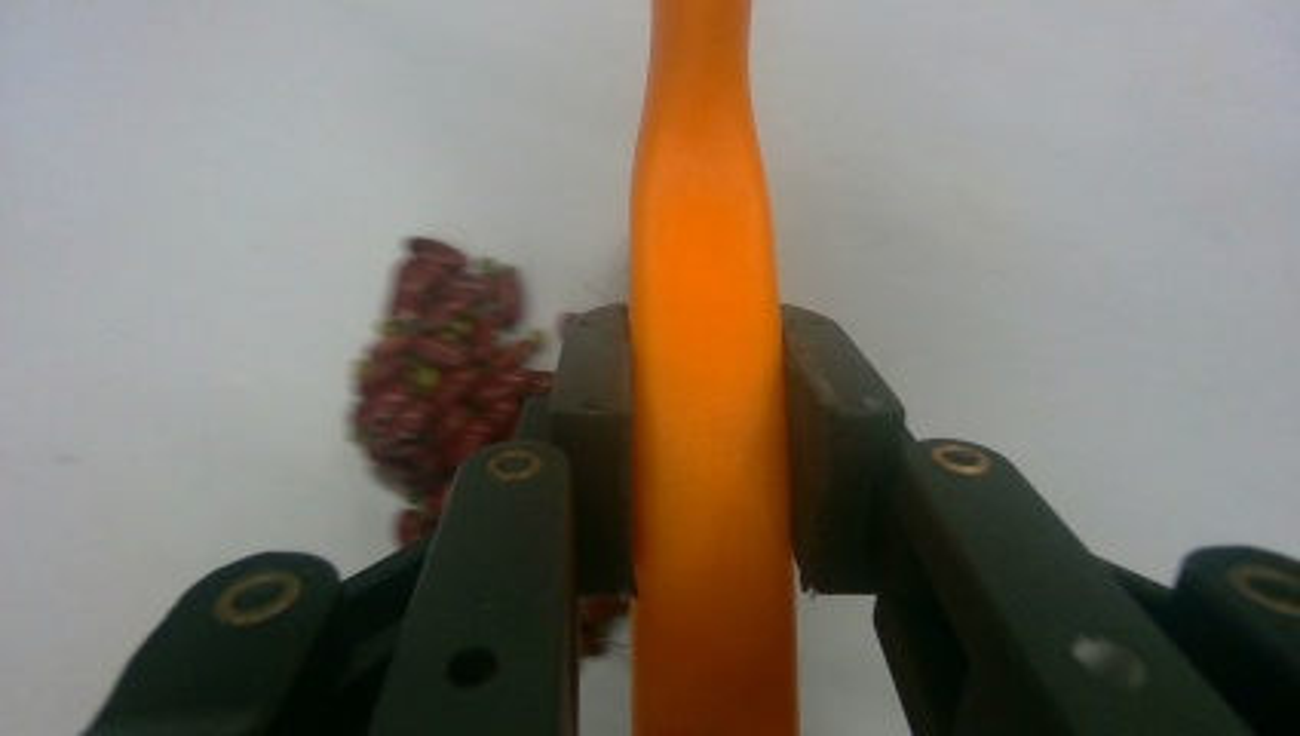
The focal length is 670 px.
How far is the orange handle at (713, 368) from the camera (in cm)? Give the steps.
Actual span ≈ 1.8 cm
Edges: (636, 368), (780, 368)
Apparent span = 780 − 636 = 144 px
Depth = focal length × actual span / apparent span = 670 × 1.8 / 144 = 8.4 cm
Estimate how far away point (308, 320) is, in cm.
16.7
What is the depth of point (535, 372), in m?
0.160
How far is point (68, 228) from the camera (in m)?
0.172
